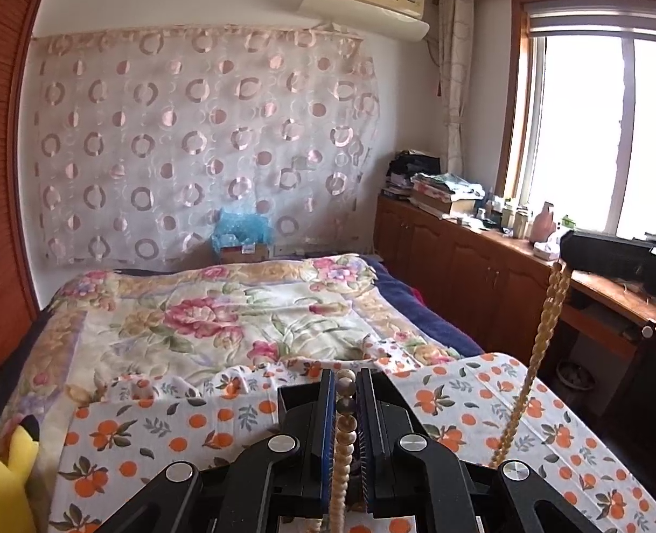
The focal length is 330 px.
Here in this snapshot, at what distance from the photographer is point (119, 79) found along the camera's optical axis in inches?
55.91

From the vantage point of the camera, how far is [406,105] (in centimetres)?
217.4

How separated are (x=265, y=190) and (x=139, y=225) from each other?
2.743ft

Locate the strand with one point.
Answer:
(535, 350)

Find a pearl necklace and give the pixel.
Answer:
(346, 436)

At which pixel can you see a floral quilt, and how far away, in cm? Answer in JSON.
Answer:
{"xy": [217, 317], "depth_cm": 108.4}

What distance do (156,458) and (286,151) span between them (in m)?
1.974

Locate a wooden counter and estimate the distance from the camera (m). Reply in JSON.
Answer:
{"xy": [508, 264], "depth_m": 1.393}

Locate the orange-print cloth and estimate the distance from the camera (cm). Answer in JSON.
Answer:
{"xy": [174, 430], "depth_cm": 31.6}

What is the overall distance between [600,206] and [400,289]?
1.217 m

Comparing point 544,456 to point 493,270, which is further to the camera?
point 493,270

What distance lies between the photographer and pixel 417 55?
2047 mm

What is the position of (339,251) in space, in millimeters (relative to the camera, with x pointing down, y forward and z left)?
(-109, 2362, -78)

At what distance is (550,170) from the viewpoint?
1.599 m

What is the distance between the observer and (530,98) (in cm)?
160.0

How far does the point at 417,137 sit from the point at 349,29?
95.5cm

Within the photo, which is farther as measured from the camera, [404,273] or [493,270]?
[404,273]

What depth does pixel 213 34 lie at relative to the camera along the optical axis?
60.87 inches

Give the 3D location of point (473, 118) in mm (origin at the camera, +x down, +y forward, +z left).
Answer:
(-1026, 1939, -959)

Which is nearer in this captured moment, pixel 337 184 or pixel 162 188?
pixel 162 188

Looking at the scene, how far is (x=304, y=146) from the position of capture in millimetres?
2031

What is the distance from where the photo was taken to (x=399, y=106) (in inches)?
85.02
